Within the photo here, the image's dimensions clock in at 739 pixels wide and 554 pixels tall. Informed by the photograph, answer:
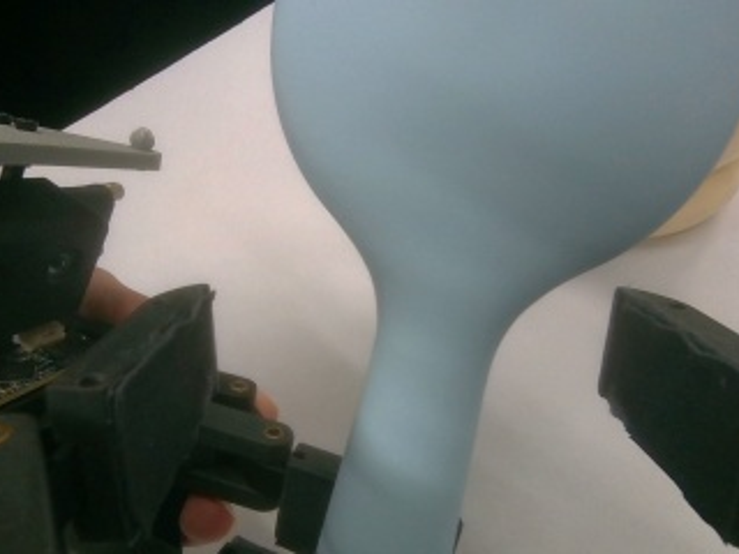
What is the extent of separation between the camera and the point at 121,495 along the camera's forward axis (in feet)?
0.215

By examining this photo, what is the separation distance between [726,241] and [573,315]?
0.081m

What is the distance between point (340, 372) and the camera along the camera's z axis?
0.224m

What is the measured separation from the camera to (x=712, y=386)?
0.065 metres

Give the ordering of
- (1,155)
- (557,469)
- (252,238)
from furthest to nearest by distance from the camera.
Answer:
(252,238) > (557,469) > (1,155)

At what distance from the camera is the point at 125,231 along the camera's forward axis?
1.031 ft

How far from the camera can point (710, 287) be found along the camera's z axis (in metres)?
0.217

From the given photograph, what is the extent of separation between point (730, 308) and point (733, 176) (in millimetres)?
57

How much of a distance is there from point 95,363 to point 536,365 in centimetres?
17.8

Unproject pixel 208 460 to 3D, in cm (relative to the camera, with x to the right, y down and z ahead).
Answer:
(-4.0, 4.6, 12.4)

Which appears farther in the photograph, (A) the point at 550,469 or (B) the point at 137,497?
(A) the point at 550,469

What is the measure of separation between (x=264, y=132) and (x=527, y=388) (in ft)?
0.832

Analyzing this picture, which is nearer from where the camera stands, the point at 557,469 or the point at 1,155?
the point at 1,155

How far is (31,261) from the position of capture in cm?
11.1

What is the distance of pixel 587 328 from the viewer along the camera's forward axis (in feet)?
0.707

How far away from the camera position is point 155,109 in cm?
40.8

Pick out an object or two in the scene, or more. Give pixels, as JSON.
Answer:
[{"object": "blue hairbrush", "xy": [520, 171]}]

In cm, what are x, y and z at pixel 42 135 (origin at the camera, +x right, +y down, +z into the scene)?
(-7.4, -3.2, 11.2)
